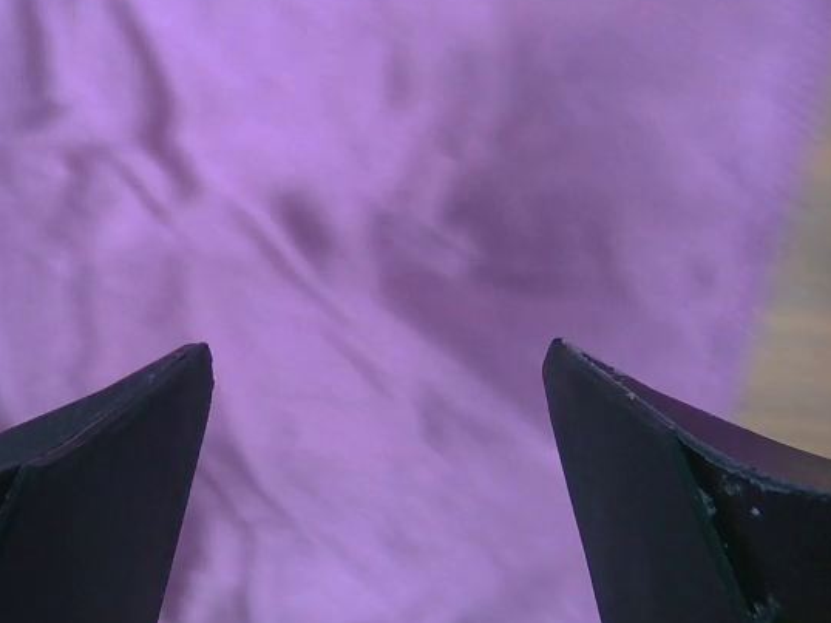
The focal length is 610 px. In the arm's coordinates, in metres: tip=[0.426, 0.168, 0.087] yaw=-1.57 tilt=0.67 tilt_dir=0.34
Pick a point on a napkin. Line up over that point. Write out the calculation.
Napkin: at (339, 135)
Where the gripper would land: (428, 286)
Offset right in the picture ≈ -0.031 m
Offset up in the picture ≈ 0.051 m
Picture right, in the arm's axes = (cos(yaw), sin(yaw)) = (cos(-1.57), sin(-1.57)) = (0.001, -1.000)
Picture up, in the arm's axes = (-sin(yaw), cos(yaw)) = (1.000, 0.001)
Move = offset right × picture right + offset up × picture up = -0.031 × (0.001, -1.000) + 0.051 × (1.000, 0.001) = (0.051, 0.031) m
New position = tip + move = (0.426, 0.168) + (0.051, 0.031) = (0.477, 0.199) m
Distance to move = √(0.051² + 0.031²) = 0.060 m
Lined up before the move (within 0.02 m)? 0.060 ≥ 0.02, so no
